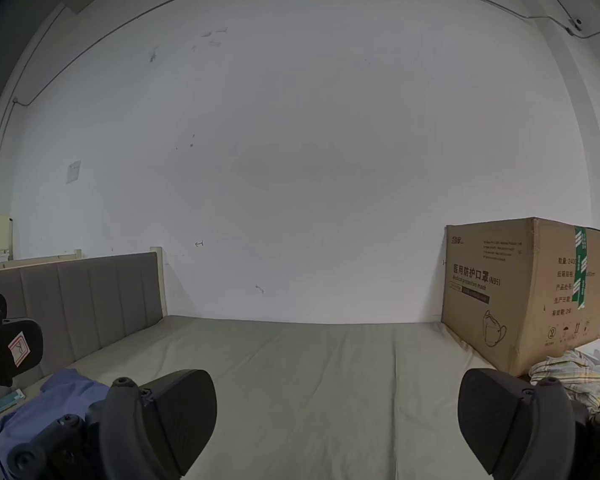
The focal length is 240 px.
camera-nearest of point 460,307 and point 337,390 = Point 337,390
farther from camera (point 302,340 vs point 150,164) = Point 150,164
camera range to point 410,286 = 41.6 in
point 420,77 z distance from camera = 40.0 in
point 524,310 distance to camera = 17.8 in
point 410,286 to point 524,310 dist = 24.2 in
measured distance point 460,307 to point 150,164 = 71.0 in
